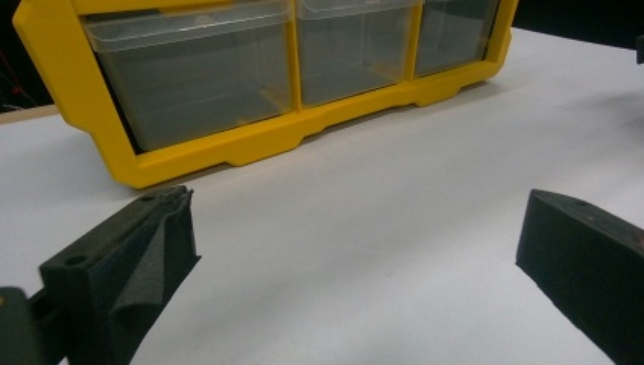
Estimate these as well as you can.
[INFO] the surface at (495, 15) range from camera: 34 centimeters
[INFO] camera proximity the surface at (491, 38) vs the surface at (350, 192): The surface at (350, 192)
[INFO] the surface at (258, 276) distance from viewpoint: 17 centimeters
[INFO] Euclidean the surface at (495, 15)–the surface at (325, 196): 28 centimeters
[INFO] greater camera distance (the surface at (325, 196), the surface at (445, 96)): The surface at (445, 96)
